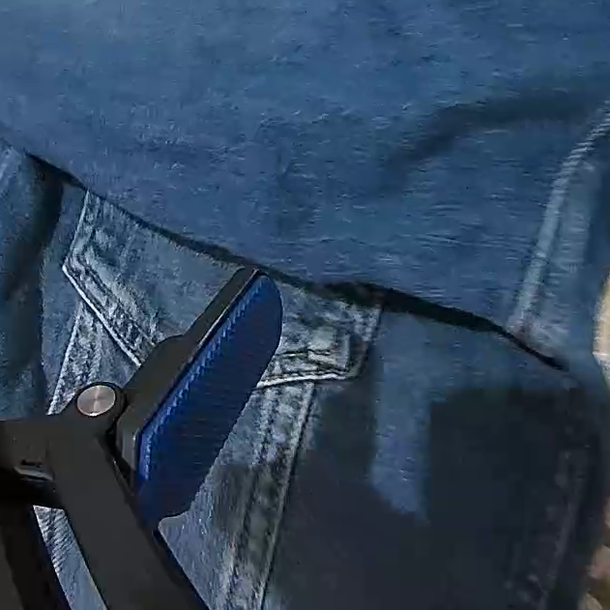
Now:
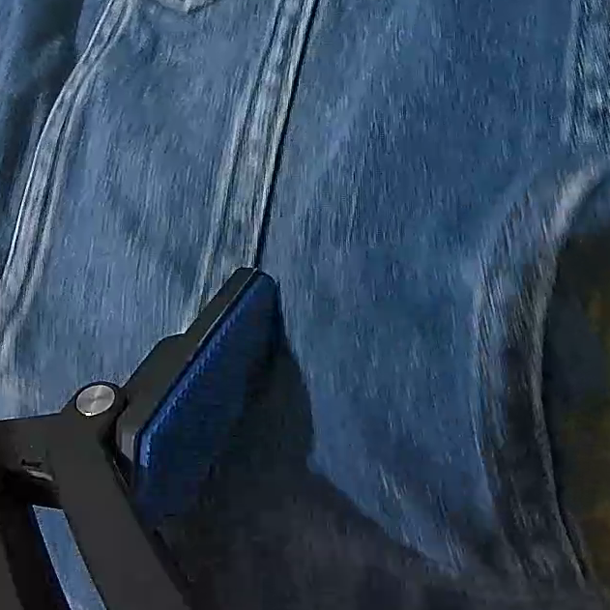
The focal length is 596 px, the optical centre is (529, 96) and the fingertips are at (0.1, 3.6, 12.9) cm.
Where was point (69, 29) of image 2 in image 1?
[36, 354]
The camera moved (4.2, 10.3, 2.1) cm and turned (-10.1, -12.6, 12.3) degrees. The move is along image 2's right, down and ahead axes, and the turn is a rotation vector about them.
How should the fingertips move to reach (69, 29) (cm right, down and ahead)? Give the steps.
Match in image 1: (36, 354)
Lens distortion: too large to triangulate
Depth by eye: about 14.4 cm
Right of the camera: about -14.4 cm
Down from the camera: about -2.1 cm
Offset = (right, down, depth) - fingertips = (-14.4, -2.1, 14.4) - (0.1, 3.6, 12.9) = (-14.5, -5.7, 1.5) cm
Would the fingertips close on that exact spot? no
